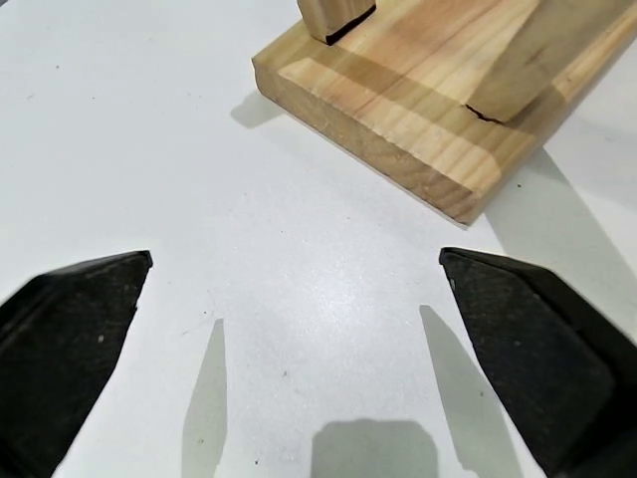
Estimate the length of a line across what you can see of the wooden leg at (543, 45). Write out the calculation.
Real span ≈ 2.1 cm
Edge pixels: (524, 25), (565, 67)
Span in pixels = √((565 − 524)² + (67 − 25)²) = 59 px
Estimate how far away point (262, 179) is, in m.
0.165
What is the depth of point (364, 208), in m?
0.150
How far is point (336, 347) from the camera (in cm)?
12.4
